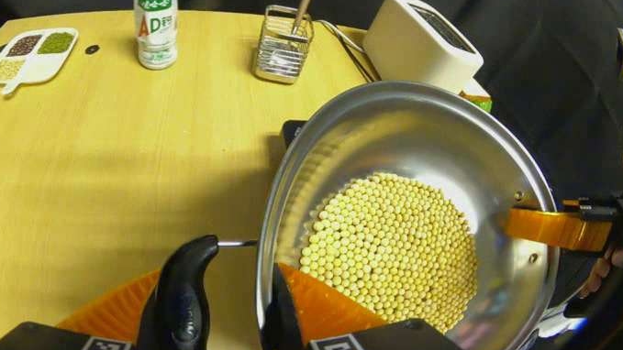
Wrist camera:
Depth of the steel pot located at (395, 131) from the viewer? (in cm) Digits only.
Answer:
23.8
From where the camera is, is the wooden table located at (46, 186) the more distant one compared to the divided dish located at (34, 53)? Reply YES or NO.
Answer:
NO.
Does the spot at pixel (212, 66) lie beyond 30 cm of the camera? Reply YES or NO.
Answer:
YES.
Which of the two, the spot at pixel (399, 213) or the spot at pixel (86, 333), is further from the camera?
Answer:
spot at pixel (399, 213)
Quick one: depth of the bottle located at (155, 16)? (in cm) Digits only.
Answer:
29.6
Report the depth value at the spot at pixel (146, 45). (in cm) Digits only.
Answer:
33.6
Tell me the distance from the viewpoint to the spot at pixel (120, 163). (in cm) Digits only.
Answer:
29.6
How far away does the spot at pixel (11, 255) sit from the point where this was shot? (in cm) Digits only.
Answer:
18.4
